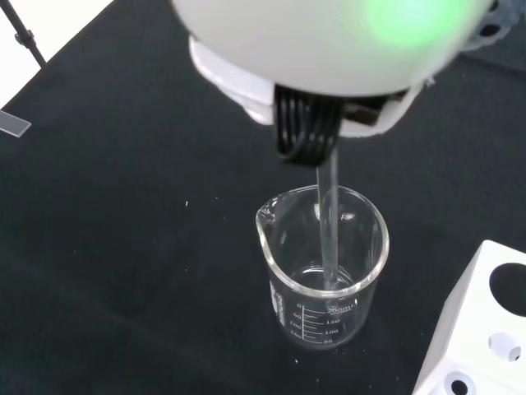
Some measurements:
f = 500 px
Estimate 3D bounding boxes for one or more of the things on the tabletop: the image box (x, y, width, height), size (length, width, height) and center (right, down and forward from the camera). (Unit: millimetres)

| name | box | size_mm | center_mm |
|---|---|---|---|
| glass beaker | [256, 186, 134, 164] | [65, 64, 99] | [35, 47, 304] |

